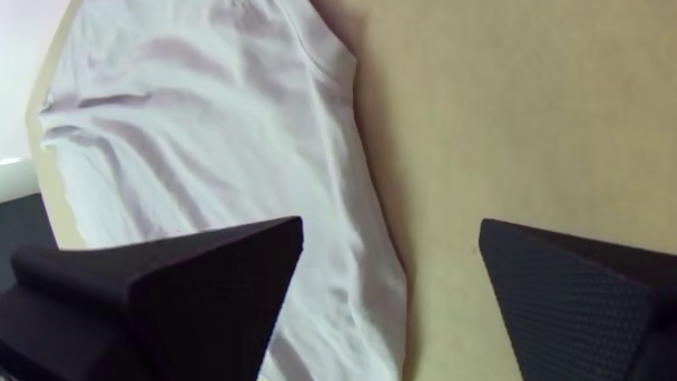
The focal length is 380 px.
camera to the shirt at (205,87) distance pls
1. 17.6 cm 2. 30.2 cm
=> 2
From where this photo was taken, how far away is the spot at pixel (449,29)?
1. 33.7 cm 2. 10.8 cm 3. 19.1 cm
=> 3
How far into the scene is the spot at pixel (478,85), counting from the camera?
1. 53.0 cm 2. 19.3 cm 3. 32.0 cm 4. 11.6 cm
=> 2
